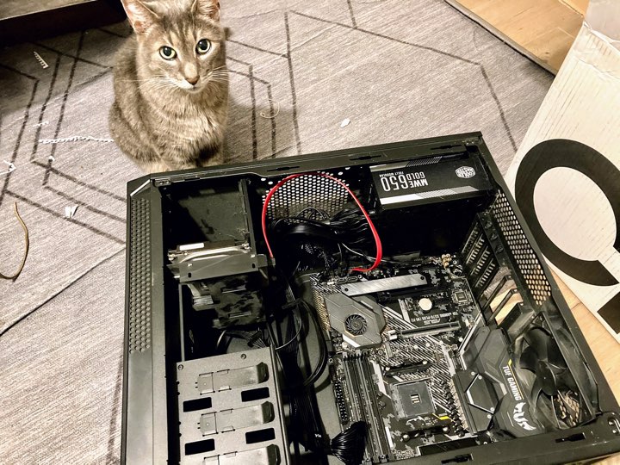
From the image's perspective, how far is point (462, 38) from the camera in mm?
1557

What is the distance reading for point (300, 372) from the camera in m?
0.79

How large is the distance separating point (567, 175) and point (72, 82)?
4.98 ft

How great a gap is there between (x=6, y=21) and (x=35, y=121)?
0.33 metres

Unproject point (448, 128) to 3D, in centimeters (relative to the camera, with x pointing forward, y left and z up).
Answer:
(135, -43, 32)

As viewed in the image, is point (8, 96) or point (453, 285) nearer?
point (453, 285)

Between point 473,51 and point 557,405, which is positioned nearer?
point 557,405

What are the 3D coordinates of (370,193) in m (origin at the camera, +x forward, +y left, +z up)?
(0.79, -0.11, 0.07)

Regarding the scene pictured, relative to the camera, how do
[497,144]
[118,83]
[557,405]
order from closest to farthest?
[557,405]
[118,83]
[497,144]

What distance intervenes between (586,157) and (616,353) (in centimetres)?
48

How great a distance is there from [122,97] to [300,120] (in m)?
0.53

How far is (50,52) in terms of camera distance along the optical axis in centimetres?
154

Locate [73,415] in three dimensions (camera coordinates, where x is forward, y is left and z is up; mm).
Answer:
(960, 525, -406)

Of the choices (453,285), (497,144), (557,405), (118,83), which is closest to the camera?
(557,405)

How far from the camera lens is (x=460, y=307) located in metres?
0.84

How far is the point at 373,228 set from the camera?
2.54 feet

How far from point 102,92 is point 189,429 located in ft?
4.10

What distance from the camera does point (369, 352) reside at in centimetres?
79

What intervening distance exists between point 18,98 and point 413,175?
1.38 m

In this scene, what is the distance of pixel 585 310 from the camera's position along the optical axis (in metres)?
1.06

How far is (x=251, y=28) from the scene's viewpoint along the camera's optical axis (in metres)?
1.58

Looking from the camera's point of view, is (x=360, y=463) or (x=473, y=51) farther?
(x=473, y=51)

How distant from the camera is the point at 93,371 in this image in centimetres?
101
